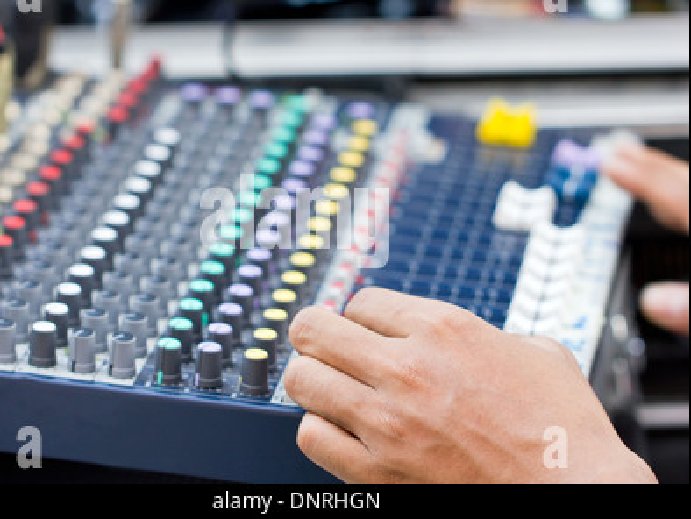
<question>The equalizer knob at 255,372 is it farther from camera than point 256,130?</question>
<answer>No</answer>
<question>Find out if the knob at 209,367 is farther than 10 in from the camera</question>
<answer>Yes</answer>
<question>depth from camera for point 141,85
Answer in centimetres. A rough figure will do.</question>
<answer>Around 99 cm</answer>
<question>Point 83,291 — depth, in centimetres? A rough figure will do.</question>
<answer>Around 77 cm</answer>
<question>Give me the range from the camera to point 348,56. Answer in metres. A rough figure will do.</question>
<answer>Around 1.09 m</answer>
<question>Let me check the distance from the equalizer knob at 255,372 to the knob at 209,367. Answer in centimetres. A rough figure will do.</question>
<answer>Around 2 cm</answer>
